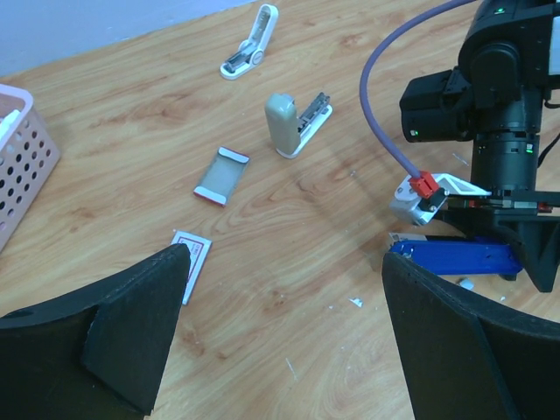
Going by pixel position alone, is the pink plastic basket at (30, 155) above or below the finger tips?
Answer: Above
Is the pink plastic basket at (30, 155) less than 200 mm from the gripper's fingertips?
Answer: No
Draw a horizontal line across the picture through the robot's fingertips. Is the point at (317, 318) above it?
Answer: No
